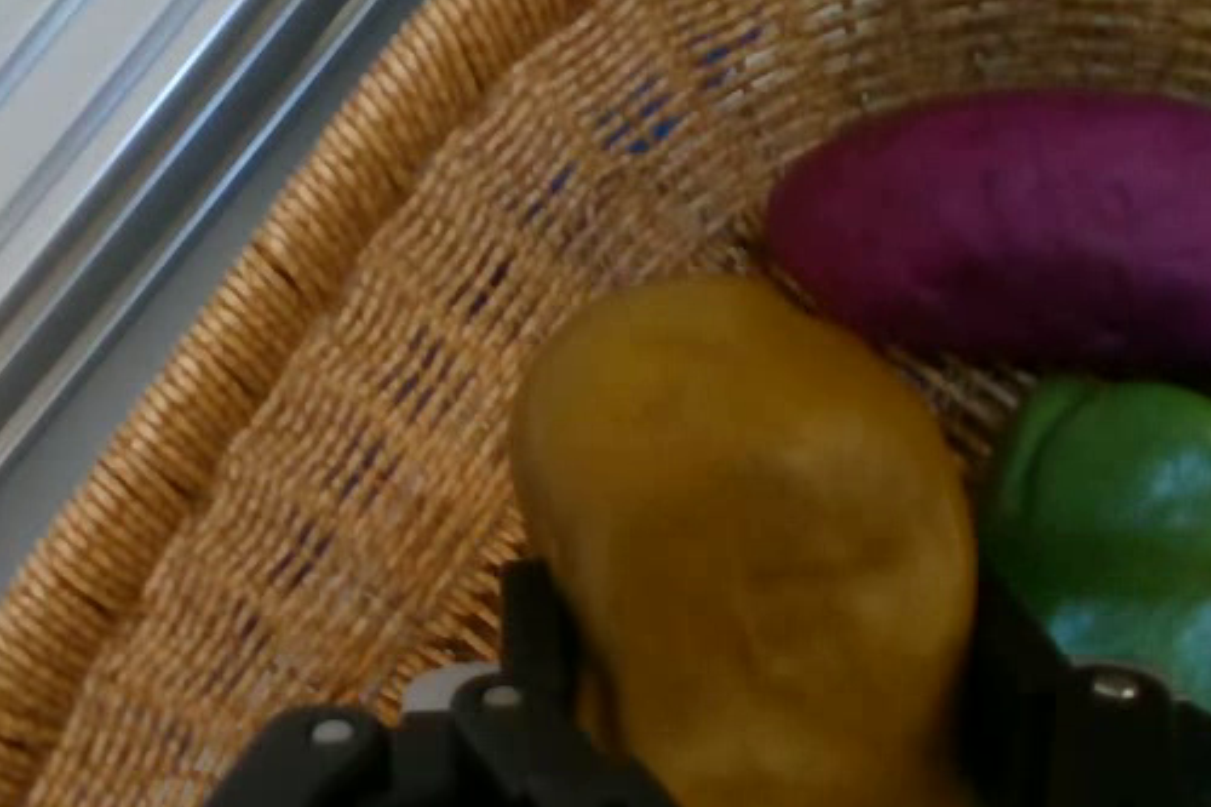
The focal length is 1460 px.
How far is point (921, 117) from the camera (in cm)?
26.1
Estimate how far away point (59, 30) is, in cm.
37.1
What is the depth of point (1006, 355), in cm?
25.7
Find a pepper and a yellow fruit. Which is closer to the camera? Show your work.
Pepper: at (1129, 544), depth ≈ 21.7 cm
Yellow fruit: at (752, 553), depth ≈ 15.7 cm
Comparison: 15.7 < 21.7
Closer: yellow fruit
